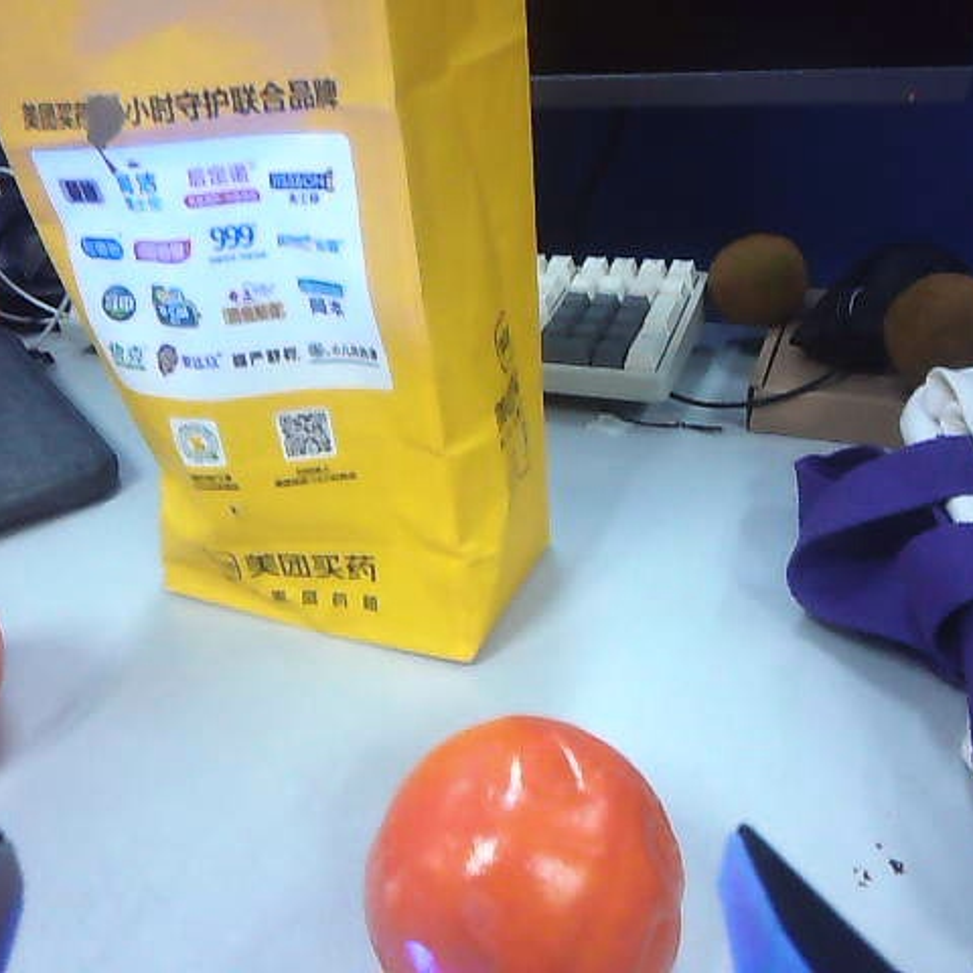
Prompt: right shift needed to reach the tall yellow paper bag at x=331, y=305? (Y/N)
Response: N

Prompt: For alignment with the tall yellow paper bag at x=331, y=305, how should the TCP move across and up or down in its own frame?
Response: left 3.7 centimeters, down 2.6 centimeters

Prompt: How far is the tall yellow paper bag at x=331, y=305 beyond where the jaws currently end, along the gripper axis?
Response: 22.5 centimeters

